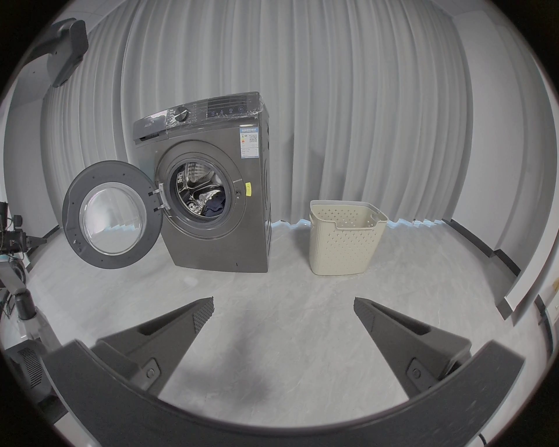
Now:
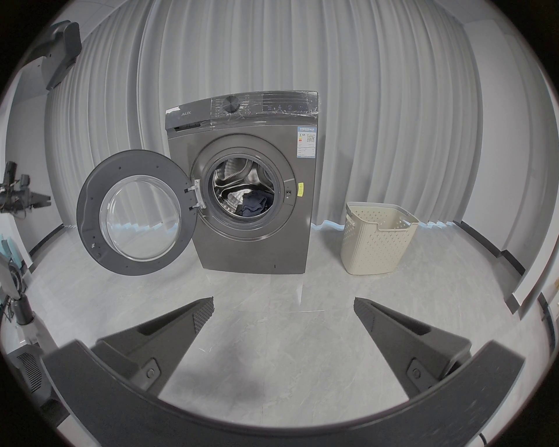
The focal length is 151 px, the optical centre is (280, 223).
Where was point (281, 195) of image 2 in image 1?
[232, 195]
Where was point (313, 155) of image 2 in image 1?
[256, 155]
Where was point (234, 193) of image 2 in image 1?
[205, 194]
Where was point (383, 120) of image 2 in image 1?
[357, 115]
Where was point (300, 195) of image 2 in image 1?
[248, 194]
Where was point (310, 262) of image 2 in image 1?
[275, 262]
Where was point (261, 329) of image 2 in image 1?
[216, 323]
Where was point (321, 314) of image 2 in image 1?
[276, 313]
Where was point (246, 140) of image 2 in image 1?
[196, 146]
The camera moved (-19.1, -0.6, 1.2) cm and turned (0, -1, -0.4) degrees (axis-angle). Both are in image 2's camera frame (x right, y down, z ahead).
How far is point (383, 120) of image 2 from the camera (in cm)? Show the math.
Match in image 1: (357, 115)
Lens distortion: too large to triangulate
Estimated depth ≈ 82.9 cm
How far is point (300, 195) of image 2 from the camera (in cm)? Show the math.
Match in image 1: (248, 194)
Lens distortion: small
With the camera's turn undone = (248, 194) rotated by (0, 1, 0.4) degrees = (251, 194)
Disparity in x = 251 − 300 = -49 px
Pixels from centre = 251 − 280 = -29 px
Depth = (focal length × move right − pixels from centre × move ahead) / disparity = (151 × (-19.1) − (-29) × 1.2) / (-49) = (-2884.1 − (-34.8)) / (-49) = -2849.3 / (-49) = 58.1 cm
